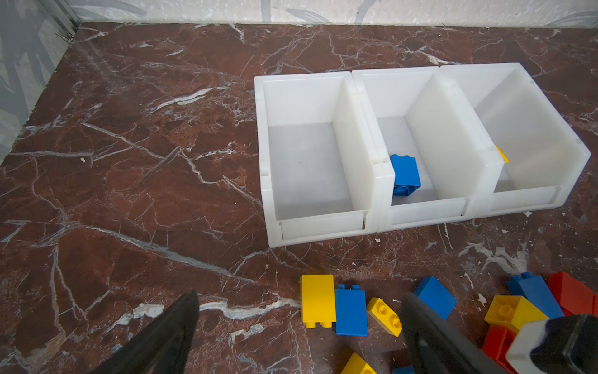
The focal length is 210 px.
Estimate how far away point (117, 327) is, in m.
0.210
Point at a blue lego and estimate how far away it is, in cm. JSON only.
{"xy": [433, 294], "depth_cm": 22.4}
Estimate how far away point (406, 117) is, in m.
0.333
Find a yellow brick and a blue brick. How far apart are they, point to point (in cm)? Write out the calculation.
Yellow brick: pixel (318, 307), depth ≈ 19.9 cm
Blue brick: pixel (349, 325), depth ≈ 20.8 cm
Offset in the image plane ≈ 3.9 cm
Depth offset = 20.8 − 19.9 = 0.9 cm
Straight-line distance = √(offset in the image plane² + depth offset²) = √(3.9² + 0.9²) = 4.0 cm
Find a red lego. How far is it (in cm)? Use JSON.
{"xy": [499, 337], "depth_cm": 20.8}
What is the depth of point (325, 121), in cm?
32.1
